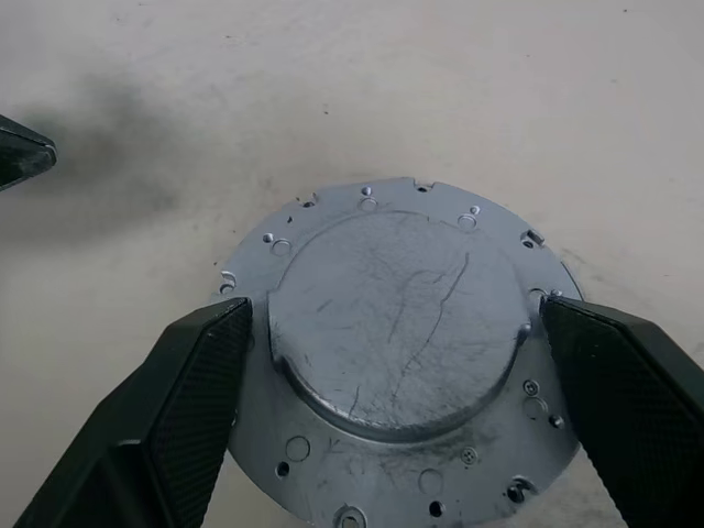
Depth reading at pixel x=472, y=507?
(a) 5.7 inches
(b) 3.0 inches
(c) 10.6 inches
b
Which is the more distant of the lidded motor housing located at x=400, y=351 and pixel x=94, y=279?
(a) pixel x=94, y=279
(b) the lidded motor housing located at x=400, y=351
a
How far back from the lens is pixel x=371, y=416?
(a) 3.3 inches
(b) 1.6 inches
a
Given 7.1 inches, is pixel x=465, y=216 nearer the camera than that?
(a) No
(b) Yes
b
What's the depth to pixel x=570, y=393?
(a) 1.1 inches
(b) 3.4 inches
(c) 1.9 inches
b
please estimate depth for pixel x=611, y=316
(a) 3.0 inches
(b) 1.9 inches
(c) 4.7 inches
a
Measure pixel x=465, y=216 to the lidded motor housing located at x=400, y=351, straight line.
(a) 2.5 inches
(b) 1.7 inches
b
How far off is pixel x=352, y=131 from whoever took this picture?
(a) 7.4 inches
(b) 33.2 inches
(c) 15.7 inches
a
